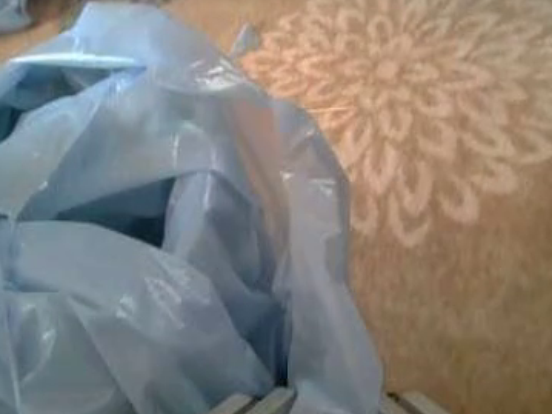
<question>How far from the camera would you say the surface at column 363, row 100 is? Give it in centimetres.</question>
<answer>About 62.1 centimetres.</answer>
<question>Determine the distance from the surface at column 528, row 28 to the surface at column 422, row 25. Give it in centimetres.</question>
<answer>About 13.2 centimetres.</answer>
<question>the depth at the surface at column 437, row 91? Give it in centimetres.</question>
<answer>About 59.1 centimetres.</answer>
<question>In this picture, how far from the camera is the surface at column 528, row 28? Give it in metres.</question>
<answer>About 0.609 metres.</answer>
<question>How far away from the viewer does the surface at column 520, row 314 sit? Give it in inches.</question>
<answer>About 16.0 inches.</answer>
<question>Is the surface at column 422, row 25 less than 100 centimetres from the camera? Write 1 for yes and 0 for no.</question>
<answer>1</answer>
